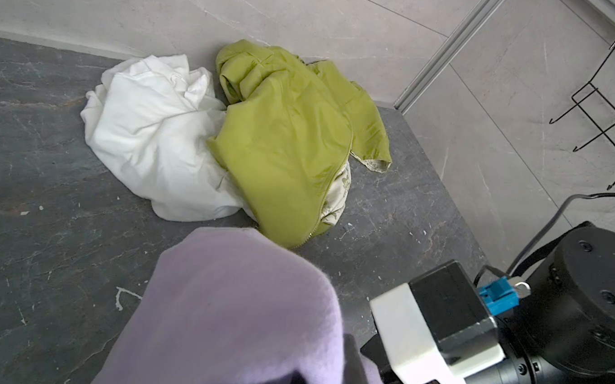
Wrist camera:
1. Where along the depth axis is the surface at (561, 156), counting from the camera?
63.5 cm
2. What's the depth to the surface at (74, 106)?
45.6 cm
3. Pick the farther one: the surface at (20, 238) or the surface at (556, 67).
the surface at (556, 67)
4. Please compare the surface at (204, 116) and the surface at (369, 104) and say which is nearer to the camera.
the surface at (204, 116)
